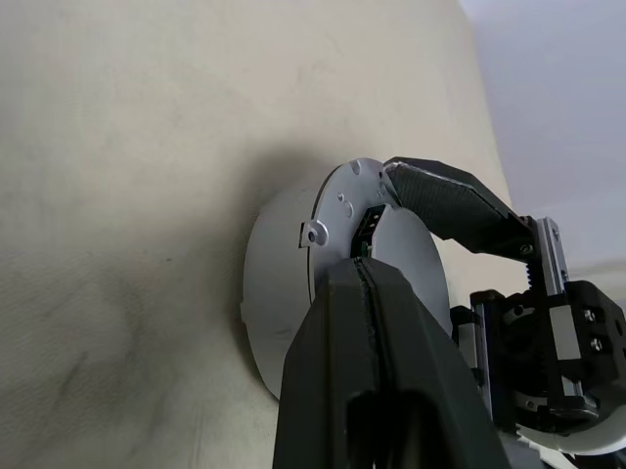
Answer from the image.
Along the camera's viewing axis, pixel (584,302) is 14.1 centimeters out.
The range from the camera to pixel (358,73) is 23.9 centimeters.
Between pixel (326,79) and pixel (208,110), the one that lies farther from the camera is pixel (326,79).
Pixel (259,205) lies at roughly 14.7 centimeters from the camera.
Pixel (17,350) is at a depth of 8.2 centimeters.
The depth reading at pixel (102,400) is 9.2 centimeters.
